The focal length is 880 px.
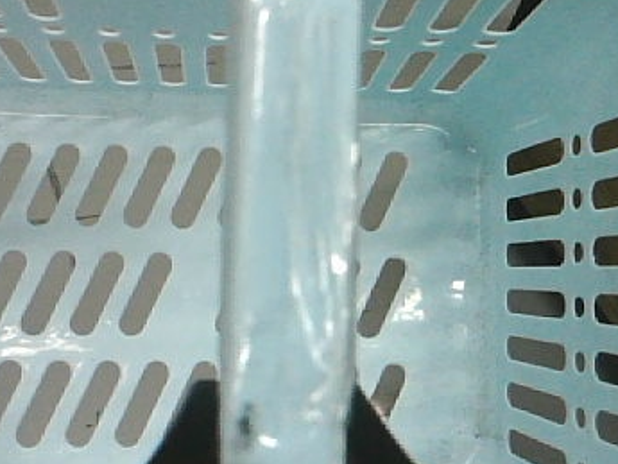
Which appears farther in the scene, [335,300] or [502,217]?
[502,217]

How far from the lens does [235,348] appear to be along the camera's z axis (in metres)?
0.089

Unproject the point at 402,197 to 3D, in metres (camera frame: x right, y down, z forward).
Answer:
(0.036, -0.013, 0.340)

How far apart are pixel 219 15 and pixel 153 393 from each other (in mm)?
147

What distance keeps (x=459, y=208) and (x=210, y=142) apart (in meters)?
0.097

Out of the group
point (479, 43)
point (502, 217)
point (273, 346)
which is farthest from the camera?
point (502, 217)

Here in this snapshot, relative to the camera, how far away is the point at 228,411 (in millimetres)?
88

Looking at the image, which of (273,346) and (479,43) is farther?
(479,43)

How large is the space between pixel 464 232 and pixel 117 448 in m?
0.150

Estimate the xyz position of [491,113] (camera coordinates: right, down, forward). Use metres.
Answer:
(0.063, -0.041, 0.309)

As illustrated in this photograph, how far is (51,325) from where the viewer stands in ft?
1.062

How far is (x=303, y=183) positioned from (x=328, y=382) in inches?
0.80

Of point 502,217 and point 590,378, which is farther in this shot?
point 502,217

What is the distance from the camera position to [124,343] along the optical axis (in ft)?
1.070

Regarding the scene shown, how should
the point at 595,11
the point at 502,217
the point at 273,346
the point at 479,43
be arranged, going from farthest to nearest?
1. the point at 502,217
2. the point at 479,43
3. the point at 595,11
4. the point at 273,346

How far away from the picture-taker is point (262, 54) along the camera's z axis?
3.61 inches

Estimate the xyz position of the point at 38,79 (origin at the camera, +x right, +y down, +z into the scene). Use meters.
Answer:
(-0.095, -0.054, 0.308)

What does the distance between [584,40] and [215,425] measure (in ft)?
0.610

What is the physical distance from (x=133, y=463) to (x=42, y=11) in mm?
161

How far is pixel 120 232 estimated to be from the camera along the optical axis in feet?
1.079

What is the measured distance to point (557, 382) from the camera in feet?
0.926

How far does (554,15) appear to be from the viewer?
24.4cm

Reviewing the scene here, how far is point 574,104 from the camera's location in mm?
266
